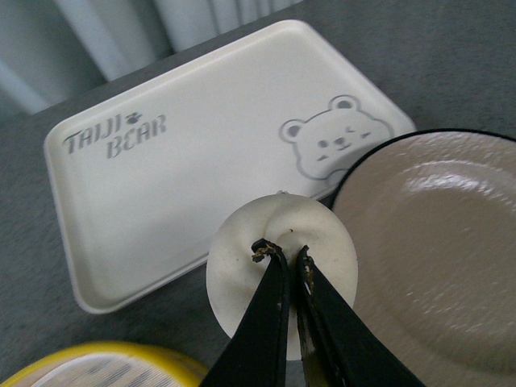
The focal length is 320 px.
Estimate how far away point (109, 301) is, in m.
0.288
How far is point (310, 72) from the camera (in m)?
0.422
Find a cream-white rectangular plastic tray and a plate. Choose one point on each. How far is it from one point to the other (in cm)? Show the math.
Cream-white rectangular plastic tray: pixel (271, 113), depth ≈ 39.6 cm
Plate: pixel (425, 205), depth ≈ 27.9 cm
Gap in the image plane ≈ 17.0 cm
Depth gap = 39.6 - 27.9 = 11.7 cm
Straight-line distance = √(gap in the image plane² + depth gap²) = √(17.0² + 11.7²) = 20.6 cm
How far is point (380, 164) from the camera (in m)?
0.279
